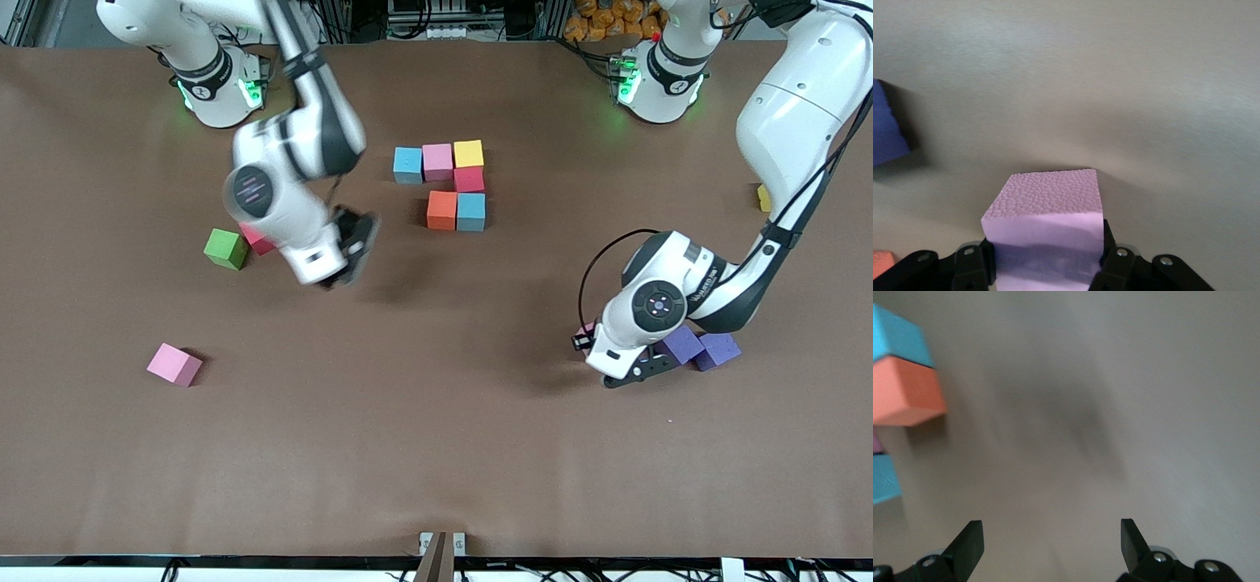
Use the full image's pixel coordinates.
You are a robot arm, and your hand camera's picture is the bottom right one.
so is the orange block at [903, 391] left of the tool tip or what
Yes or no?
Yes
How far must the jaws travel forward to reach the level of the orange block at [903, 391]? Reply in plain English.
The orange block at [903, 391] lies ahead of the gripper tips, along the gripper axis, by 10.9 cm.
